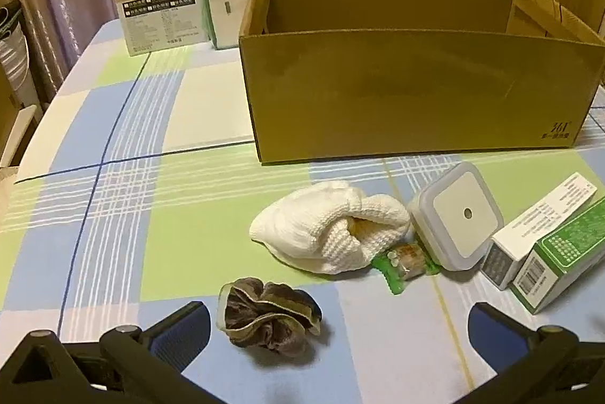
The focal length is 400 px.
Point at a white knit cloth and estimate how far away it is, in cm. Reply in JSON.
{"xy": [325, 227], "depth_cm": 25.4}
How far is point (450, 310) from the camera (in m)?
0.26
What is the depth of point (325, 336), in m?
0.25
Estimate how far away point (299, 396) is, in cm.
22.3
